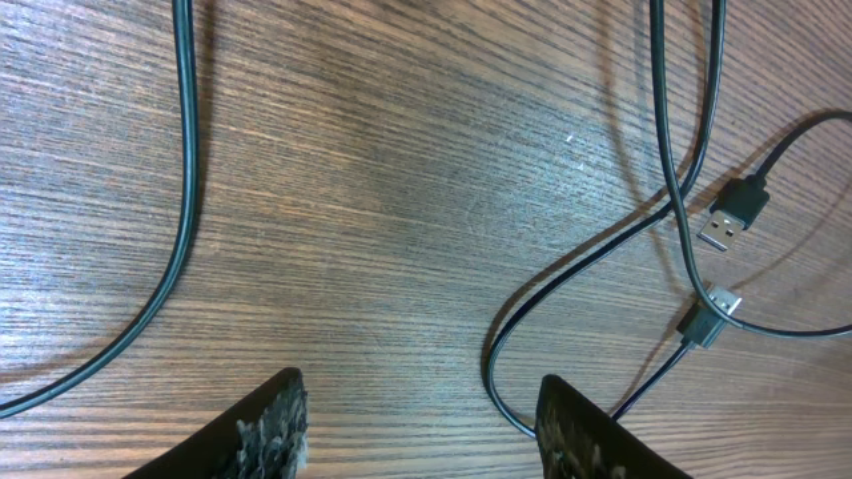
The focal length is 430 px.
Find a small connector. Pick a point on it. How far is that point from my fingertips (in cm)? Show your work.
Where the fingertips would meet: pixel (422, 393), depth: about 9.5 cm
Small connector: pixel (740, 201), depth: about 17.5 cm
Forward = object depth - fingertip depth = 17.5 - 9.5 = 8.0 cm
Right of the fingertips: about 13.0 cm
Down from the fingertips: about -5.0 cm
Straight-line distance = sqrt(forward^2 + right^2 + down^2) = sqrt(8.0^2 + 13.0^2 + (-5.0)^2) = 16.1 cm
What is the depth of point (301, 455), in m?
0.154
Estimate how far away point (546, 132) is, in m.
0.136
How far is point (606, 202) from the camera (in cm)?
15.8
